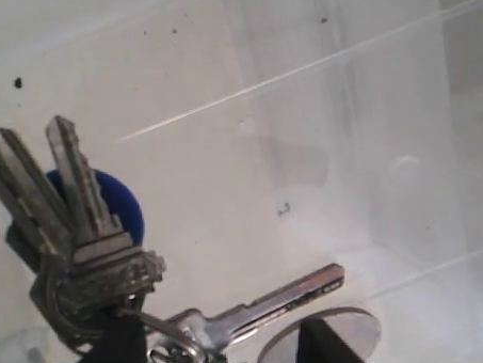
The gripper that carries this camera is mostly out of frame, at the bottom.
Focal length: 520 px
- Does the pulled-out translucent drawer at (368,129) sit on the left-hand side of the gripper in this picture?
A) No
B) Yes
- A)
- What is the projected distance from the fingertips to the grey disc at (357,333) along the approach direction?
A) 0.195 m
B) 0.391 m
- A)
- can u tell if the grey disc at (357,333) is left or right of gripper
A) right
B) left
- A)
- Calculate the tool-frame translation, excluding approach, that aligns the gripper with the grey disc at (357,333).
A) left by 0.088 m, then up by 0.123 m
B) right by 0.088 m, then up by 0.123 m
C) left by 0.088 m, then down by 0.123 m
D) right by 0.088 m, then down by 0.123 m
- D)
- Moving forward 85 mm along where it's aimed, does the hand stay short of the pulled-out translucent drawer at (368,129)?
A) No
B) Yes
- B)
